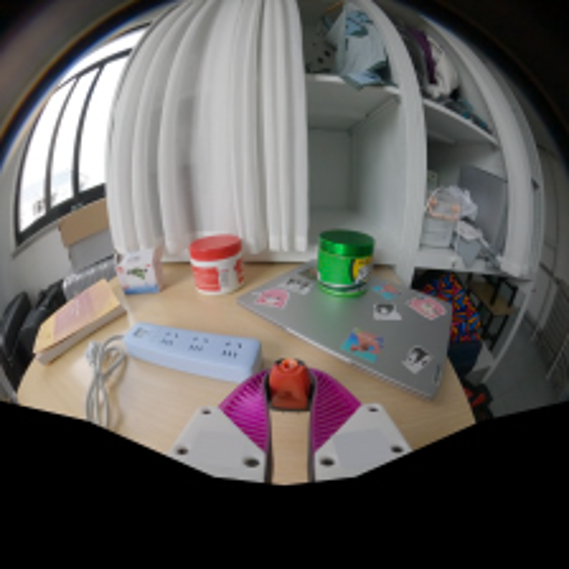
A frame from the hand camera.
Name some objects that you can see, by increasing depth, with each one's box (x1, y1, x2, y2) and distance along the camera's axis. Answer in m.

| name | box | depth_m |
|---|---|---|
| blue power strip | [124, 323, 262, 384] | 0.214 |
| silver laptop | [239, 262, 452, 399] | 0.261 |
| green jar | [318, 229, 373, 297] | 0.316 |
| red and white jar | [191, 234, 244, 295] | 0.355 |
| cardboard box | [114, 246, 163, 295] | 0.375 |
| clear plastic container | [419, 193, 460, 249] | 0.436 |
| colorful patterned bag | [422, 272, 480, 343] | 0.534 |

